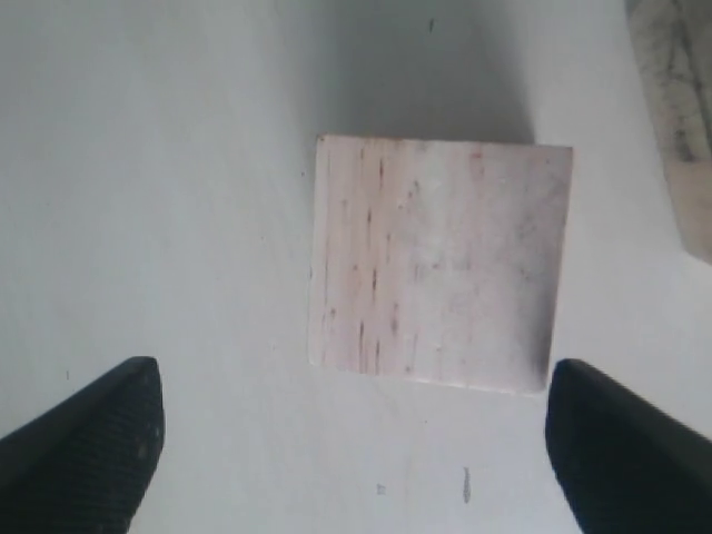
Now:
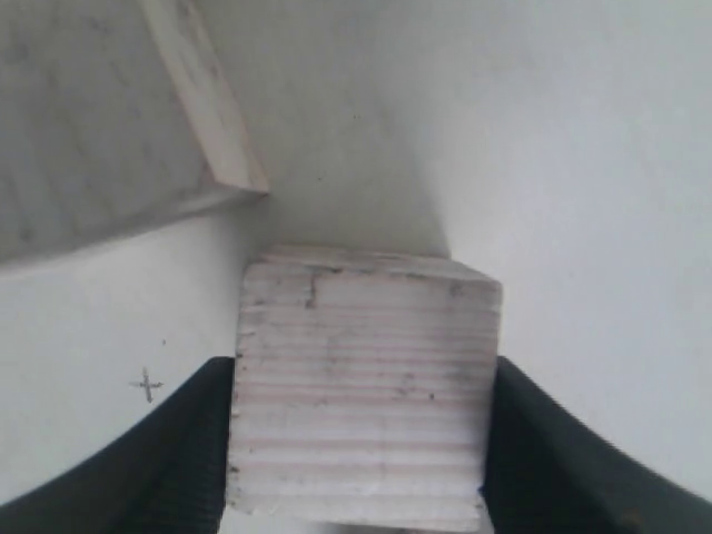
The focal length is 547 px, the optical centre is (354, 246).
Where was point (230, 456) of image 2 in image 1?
moved
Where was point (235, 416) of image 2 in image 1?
moved
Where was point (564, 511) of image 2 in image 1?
on the gripper
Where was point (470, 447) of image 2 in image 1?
moved
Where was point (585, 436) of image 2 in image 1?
on the gripper
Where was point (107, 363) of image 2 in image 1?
out of view
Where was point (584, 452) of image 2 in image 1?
on the gripper
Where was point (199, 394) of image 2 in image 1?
on the gripper
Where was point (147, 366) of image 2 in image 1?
out of view
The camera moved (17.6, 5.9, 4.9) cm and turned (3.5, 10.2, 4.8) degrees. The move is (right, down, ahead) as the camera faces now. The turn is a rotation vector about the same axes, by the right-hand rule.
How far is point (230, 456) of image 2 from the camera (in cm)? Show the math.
Match in image 1: it moved, so can't triangulate
Estimated depth ≈ 8.8 cm
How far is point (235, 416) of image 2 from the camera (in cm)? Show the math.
Match in image 1: it moved, so can't triangulate
Estimated depth ≈ 8.8 cm
